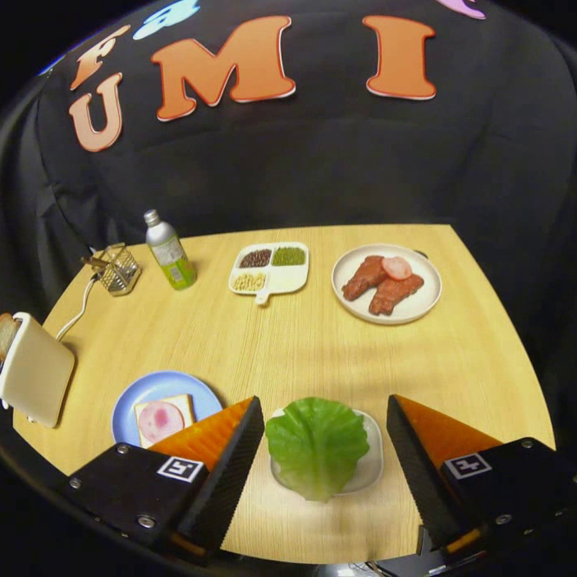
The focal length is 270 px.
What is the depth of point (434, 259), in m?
0.555
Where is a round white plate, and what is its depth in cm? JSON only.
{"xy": [411, 309], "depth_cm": 44.9}
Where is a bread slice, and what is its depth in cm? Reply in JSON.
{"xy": [181, 401], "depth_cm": 31.0}
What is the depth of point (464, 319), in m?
0.418
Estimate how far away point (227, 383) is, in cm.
36.6
